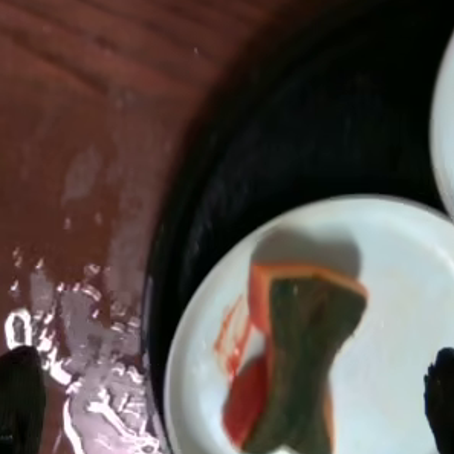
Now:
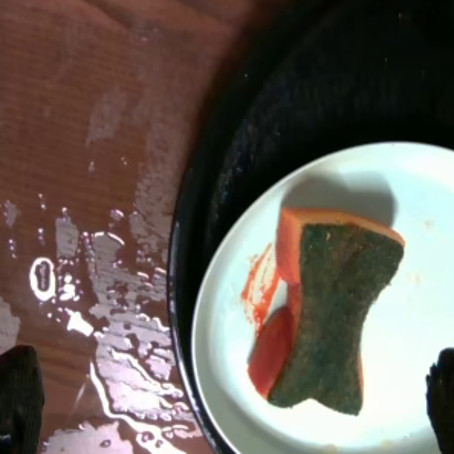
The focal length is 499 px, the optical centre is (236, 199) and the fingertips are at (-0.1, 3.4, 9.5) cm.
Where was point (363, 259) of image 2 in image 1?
[328, 311]
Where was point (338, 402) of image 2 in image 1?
[308, 453]
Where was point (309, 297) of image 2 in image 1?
[279, 348]
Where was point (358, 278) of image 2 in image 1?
[324, 330]
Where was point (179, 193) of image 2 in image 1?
[152, 249]
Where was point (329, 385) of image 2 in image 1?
[300, 436]
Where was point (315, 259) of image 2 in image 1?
[284, 311]
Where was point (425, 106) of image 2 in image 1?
[386, 163]
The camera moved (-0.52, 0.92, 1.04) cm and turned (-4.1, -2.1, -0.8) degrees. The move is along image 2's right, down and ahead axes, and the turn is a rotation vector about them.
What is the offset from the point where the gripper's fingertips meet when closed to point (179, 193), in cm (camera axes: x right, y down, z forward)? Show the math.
Same point in image 1: (152, 249)
Lens distortion: small
With the camera's turn undone = (152, 249) rotated by (4.1, 2.1, 0.8) degrees = (171, 212)
Shift in y = 212 - 193 = 19 px
Pixels from centre = 212 - 199 = 13 px
Depth = (focal length · move down - pixels from centre · move ahead) / shift = (499 · 0.92 - 13 · 1.04) / 19 = (459.08 - 13.52) / 19 = 445.56 / 19 = 23.5 cm
Right of the camera = (x - centre x) · depth / focal length = (179 - 236) · 23.5 / 499 = -2.7 cm
Down from the camera = (y - centre y) · depth / focal length = (193 - 199) · 23.5 / 499 = -0.3 cm
From the fingertips = (right, down, depth) - fingertips = (-2.7, -0.3, 23.5) - (-0.1, 3.4, 9.5) = (-2.6, -3.7, 14.0) cm
Is that point where the fingertips would close? no
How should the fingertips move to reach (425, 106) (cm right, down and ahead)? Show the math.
Same point in image 1: (386, 163)
Lens distortion: small
With the camera's turn undone = (386, 163) rotated by (4.1, 2.1, 0.8) degrees = (408, 128)
Shift in y = 128 - 106 = 22 px
Pixels from centre = 128 - 199 = -71 px
Depth = (focal length · move down - pixels from centre · move ahead) / shift = (499 · 0.92 - (-71) · 1.04) / 22 = (459.08 - (-73.84)) / 22 = 532.92 / 22 = 24.2 cm
Right of the camera = (x - centre x) · depth / focal length = (425 - 236) · 24.2 / 499 = 9.2 cm
Down from the camera = (y - centre y) · depth / focal length = (106 - 199) · 24.2 / 499 = -4.5 cm
From the fingertips = (right, down, depth) - fingertips = (9.2, -4.5, 24.2) - (-0.1, 3.4, 9.5) = (9.3, -7.9, 14.7) cm
Is that point where the fingertips would close? no
